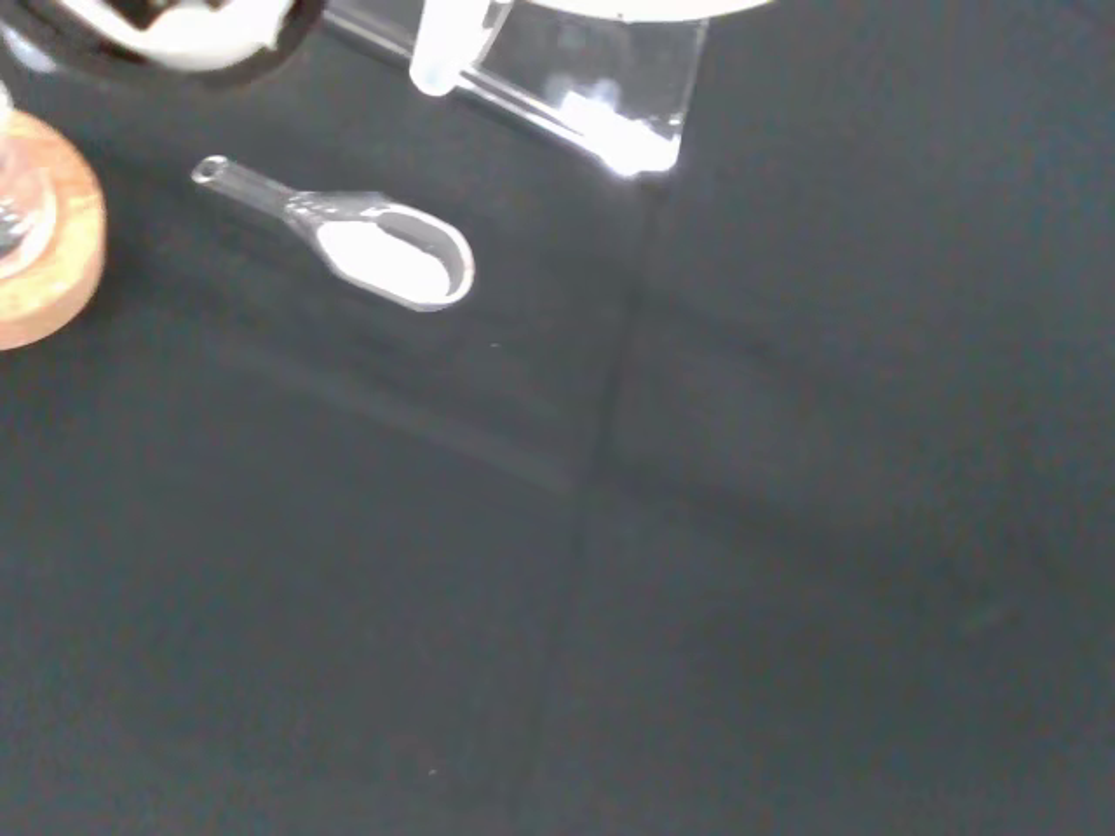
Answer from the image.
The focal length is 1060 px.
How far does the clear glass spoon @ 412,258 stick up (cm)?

2.3 cm

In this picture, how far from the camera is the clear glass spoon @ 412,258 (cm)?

41.6 cm

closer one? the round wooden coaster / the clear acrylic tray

the round wooden coaster

